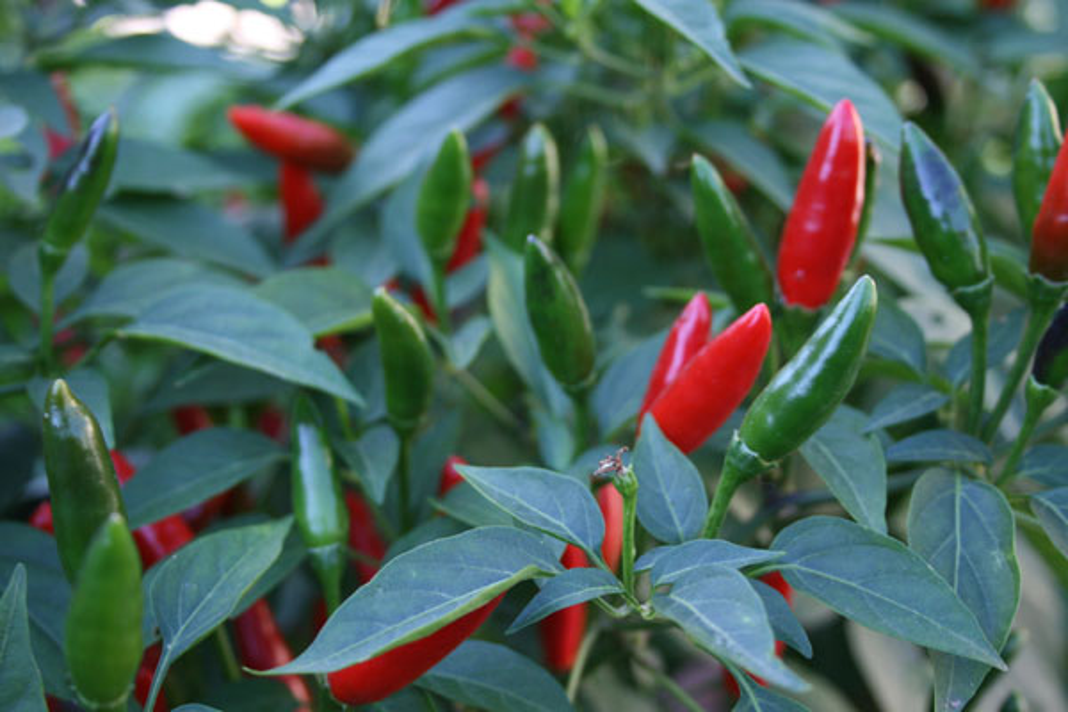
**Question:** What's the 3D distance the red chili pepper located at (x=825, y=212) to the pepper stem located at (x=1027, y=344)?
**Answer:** ~4.7 cm

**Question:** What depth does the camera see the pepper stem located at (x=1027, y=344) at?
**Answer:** ~29.4 cm

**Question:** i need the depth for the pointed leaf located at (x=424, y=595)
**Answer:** ~23.5 cm

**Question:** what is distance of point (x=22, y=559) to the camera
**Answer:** ~28.5 cm

